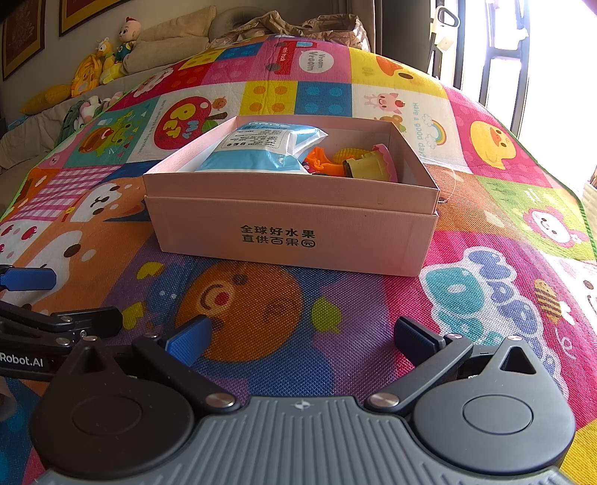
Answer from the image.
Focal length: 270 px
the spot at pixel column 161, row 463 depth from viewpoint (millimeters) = 35
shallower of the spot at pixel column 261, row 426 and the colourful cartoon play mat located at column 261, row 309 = spot at pixel column 261, row 426
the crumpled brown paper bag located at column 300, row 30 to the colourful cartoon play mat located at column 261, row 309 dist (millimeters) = 792
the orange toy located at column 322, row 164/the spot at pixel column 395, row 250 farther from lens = orange toy located at column 322, row 164
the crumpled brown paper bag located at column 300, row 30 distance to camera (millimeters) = 602
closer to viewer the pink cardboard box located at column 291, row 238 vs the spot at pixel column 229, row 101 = pink cardboard box located at column 291, row 238
